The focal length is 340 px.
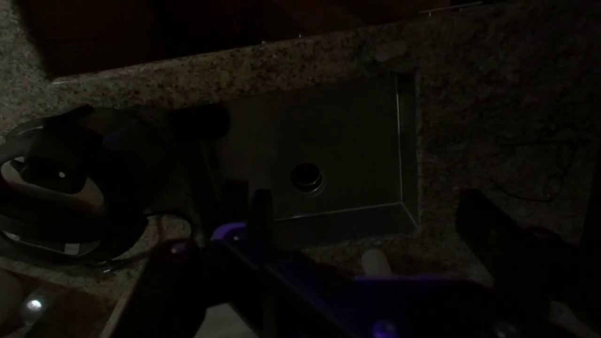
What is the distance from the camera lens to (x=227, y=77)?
26.82 inches

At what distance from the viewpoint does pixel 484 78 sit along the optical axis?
689 mm

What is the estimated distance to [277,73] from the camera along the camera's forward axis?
679mm

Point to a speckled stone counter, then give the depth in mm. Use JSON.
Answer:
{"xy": [225, 75], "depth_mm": 679}

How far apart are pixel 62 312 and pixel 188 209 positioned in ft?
1.61

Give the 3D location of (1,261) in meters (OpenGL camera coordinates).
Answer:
(-0.748, -0.229, -0.857)

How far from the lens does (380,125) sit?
0.87m

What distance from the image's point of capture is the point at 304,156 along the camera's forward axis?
3.015ft

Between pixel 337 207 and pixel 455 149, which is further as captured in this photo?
pixel 337 207

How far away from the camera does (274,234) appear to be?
3.087 feet

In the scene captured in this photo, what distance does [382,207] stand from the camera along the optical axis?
962 millimetres

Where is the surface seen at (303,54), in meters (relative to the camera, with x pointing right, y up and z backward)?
(0.001, 0.223, -0.665)

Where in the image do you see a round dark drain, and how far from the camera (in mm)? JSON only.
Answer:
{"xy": [308, 177], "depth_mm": 954}

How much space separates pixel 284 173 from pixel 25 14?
2.063ft

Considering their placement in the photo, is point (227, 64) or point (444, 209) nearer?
point (227, 64)

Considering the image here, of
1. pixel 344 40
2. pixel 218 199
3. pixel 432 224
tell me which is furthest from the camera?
pixel 218 199

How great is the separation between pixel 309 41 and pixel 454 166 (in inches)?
16.43

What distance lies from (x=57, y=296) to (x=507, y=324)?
3.693 ft

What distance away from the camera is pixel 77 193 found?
0.52 metres

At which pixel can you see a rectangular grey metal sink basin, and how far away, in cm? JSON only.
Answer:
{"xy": [357, 126], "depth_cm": 87.3}
